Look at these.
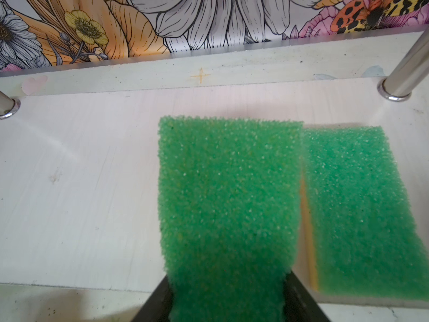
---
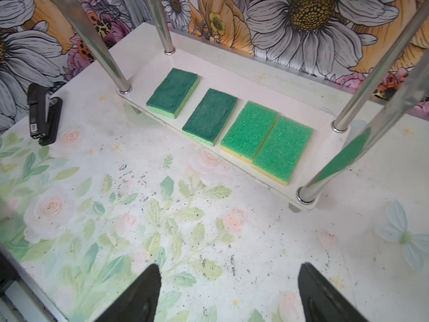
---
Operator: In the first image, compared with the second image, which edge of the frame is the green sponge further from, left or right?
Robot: Left
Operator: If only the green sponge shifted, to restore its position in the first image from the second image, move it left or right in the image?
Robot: Right
